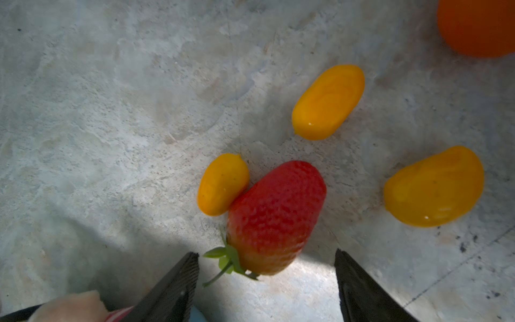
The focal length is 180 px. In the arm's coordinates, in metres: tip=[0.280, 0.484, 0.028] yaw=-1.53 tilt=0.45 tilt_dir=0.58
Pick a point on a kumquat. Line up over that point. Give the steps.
Kumquat: pixel (223, 184)
Where the gripper would land: (263, 262)
Error right in the image ≈ -0.020 m
Error up in the image ≈ 0.038 m
Image right, in the arm's axes = (cos(yaw), sin(yaw)) = (cos(-1.53), sin(-1.53)) = (0.041, -0.999)
Image up, in the arm's axes = (-sin(yaw), cos(yaw)) = (0.999, 0.041)
Move = error right × image right + error up × image up = -0.020 × (0.041, -0.999) + 0.038 × (0.999, 0.041) = (0.037, 0.022) m
New position = tip + move = (0.280, 0.484) + (0.037, 0.022) = (0.317, 0.506) m
Length of the move = √(0.037² + 0.022²) = 0.043 m
Lined up already (within 0.02 m)? 0.043 ≥ 0.02, so no
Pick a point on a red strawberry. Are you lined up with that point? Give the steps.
Red strawberry: pixel (274, 217)
Where the gripper would land: (263, 262)
Error right in the image ≈ 0.007 m
Error up in the image ≈ 0.027 m
Image right, in the arm's axes = (cos(yaw), sin(yaw)) = (cos(-1.53), sin(-1.53)) = (0.041, -0.999)
Image up, in the arm's axes = (-sin(yaw), cos(yaw)) = (0.999, 0.041)
Move = error right × image right + error up × image up = 0.007 × (0.041, -0.999) + 0.027 × (0.999, 0.041) = (0.027, -0.006) m
New position = tip + move = (0.280, 0.484) + (0.027, -0.006) = (0.307, 0.478) m
Length of the move = √(0.027² + (-0.006)²) = 0.028 m
Lined up (within 0.02 m)? 0.028 ≥ 0.02, so no
